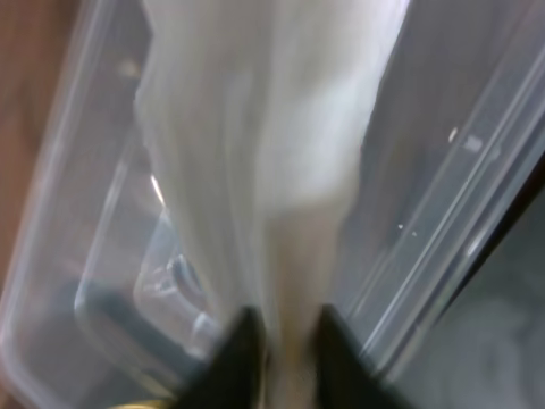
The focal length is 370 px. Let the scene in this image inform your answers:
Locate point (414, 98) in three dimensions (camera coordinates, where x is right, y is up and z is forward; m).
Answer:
(0.069, 0.052, 0.176)

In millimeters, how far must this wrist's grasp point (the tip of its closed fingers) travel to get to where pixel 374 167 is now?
116

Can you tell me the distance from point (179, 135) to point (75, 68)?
10.4 cm

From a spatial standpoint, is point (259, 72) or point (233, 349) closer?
point (233, 349)

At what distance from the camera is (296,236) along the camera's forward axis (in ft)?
0.657

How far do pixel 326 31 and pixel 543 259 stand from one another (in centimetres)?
15.4

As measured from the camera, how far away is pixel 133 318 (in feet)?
0.842

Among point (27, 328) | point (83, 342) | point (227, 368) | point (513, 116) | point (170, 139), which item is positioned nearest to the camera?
point (227, 368)

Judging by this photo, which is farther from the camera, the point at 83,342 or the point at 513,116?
the point at 83,342

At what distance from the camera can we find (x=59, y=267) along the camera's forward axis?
11.09 inches

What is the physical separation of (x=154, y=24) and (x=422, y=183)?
185 millimetres

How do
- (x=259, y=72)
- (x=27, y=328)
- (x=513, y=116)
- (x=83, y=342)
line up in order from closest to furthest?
(x=513, y=116), (x=259, y=72), (x=83, y=342), (x=27, y=328)

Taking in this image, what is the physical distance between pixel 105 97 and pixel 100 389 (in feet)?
0.692

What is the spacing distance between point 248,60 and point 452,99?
0.107 metres

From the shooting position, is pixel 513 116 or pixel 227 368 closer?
pixel 227 368

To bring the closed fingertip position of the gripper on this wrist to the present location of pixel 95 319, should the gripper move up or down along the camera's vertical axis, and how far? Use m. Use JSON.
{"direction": "down", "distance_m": 0.049}

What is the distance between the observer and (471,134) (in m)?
0.171

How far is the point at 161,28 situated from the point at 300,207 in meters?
0.141

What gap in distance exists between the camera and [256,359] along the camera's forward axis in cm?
7.0

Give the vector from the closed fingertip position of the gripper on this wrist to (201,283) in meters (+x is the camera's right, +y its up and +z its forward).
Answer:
(-0.047, -0.015, 0.137)

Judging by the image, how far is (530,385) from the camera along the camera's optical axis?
0.581 feet

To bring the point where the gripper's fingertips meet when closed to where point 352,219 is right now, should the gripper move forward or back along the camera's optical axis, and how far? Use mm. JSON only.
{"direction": "forward", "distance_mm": 98}

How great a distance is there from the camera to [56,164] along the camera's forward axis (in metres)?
0.275

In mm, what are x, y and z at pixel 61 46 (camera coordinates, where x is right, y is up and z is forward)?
(-150, 113, 263)

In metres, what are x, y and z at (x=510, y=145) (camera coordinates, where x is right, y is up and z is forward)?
(0.112, 0.028, 0.169)

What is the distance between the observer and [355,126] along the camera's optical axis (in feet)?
0.611

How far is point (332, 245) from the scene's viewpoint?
0.653 feet
